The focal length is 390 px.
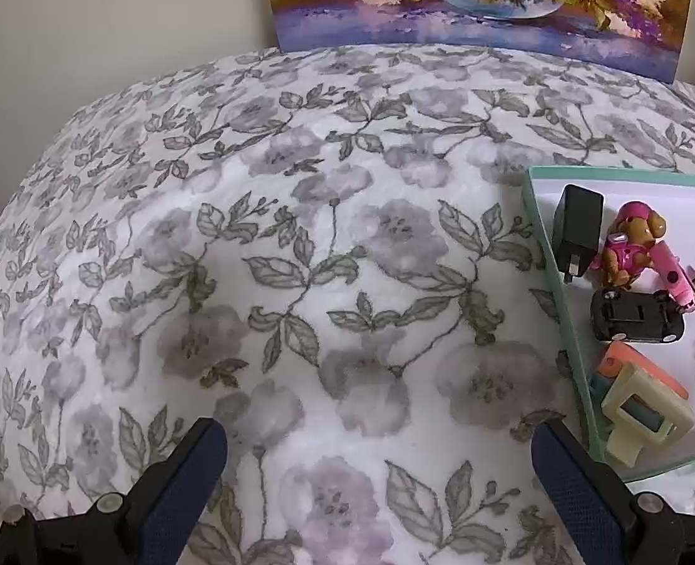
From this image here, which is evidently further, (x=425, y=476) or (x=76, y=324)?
(x=76, y=324)

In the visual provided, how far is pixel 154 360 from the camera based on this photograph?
262 mm

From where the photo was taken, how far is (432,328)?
240 mm

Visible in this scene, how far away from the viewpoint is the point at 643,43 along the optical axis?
1.089 ft

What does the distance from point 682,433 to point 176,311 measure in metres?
0.35

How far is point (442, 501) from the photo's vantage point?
0.18 m

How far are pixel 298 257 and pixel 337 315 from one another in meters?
0.06

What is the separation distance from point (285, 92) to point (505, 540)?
48.0cm

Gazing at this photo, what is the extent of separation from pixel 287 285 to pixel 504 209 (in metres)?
0.17

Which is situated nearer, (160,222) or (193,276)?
(193,276)

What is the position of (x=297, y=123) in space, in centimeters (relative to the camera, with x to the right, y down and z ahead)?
(-5.4, -16.7, 37.9)

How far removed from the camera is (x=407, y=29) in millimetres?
433

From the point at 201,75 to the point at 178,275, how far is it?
1.272ft

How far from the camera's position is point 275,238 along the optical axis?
301 millimetres

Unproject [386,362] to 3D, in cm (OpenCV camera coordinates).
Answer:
(2.4, 5.0, 23.3)

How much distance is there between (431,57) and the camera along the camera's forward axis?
0.42 meters

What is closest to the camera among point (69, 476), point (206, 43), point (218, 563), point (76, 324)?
point (218, 563)

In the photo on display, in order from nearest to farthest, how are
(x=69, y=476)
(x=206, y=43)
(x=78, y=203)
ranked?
(x=69, y=476), (x=78, y=203), (x=206, y=43)

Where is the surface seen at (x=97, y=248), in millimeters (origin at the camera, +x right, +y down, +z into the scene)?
(-262, -41, 342)

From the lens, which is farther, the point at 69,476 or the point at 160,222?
the point at 160,222

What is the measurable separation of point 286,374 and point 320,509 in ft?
0.29

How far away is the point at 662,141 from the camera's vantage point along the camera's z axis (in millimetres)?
298

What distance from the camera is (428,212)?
288mm
